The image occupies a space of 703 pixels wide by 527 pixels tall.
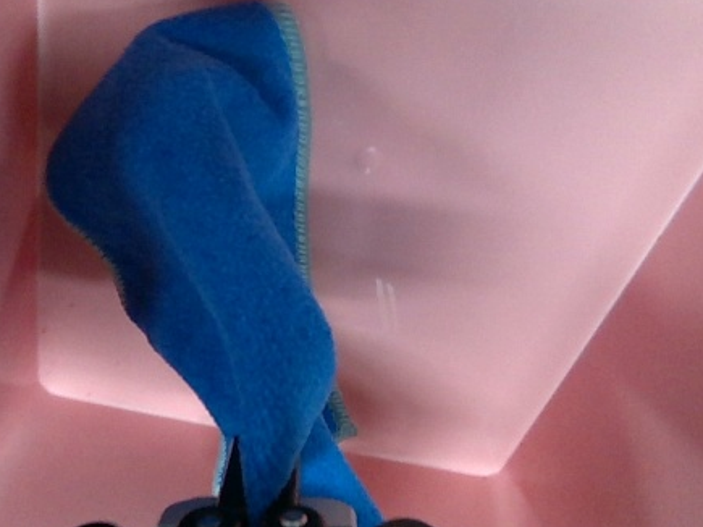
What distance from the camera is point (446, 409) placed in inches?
11.12

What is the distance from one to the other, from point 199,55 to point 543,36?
0.102 m

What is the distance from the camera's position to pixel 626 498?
0.733ft

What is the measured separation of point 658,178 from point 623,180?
0.012 m

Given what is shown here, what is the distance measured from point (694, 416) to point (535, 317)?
0.066 m

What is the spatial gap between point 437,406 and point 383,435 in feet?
0.099

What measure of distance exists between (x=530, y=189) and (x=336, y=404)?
0.401ft

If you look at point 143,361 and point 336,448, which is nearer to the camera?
point 336,448

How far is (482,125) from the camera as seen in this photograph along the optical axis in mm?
204

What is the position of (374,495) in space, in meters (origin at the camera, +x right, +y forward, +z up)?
(0.010, 0.286, -0.104)

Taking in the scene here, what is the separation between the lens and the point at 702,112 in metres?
0.203

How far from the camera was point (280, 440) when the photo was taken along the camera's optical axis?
13.2cm

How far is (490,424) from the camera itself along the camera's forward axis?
0.288 meters

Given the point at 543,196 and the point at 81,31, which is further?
the point at 543,196

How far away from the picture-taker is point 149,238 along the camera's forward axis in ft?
0.492

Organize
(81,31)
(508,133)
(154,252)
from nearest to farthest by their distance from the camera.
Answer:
(154,252), (81,31), (508,133)

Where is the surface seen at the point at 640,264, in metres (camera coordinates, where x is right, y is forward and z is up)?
(0.106, 0.236, 0.000)

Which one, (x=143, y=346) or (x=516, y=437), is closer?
(x=143, y=346)

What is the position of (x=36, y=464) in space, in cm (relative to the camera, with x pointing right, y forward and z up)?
(-12.8, 24.8, -8.2)

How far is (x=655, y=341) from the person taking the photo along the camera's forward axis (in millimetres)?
223

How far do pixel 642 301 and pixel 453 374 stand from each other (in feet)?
0.260

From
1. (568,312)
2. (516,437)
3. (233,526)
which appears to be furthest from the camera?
(516,437)

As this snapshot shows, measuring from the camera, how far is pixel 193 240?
14.3 centimetres
